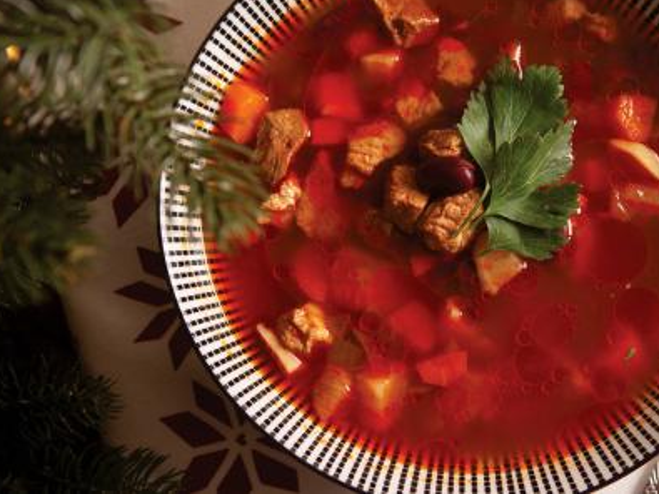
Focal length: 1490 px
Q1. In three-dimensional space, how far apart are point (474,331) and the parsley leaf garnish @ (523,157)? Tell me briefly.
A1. I get 65 millimetres.

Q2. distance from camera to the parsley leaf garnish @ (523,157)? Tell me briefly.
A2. Around 472 millimetres.

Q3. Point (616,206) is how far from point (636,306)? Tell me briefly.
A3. 34 millimetres

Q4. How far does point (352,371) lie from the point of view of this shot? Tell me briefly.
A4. 493 millimetres from the camera.

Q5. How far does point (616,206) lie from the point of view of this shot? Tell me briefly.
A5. That's 499 millimetres.

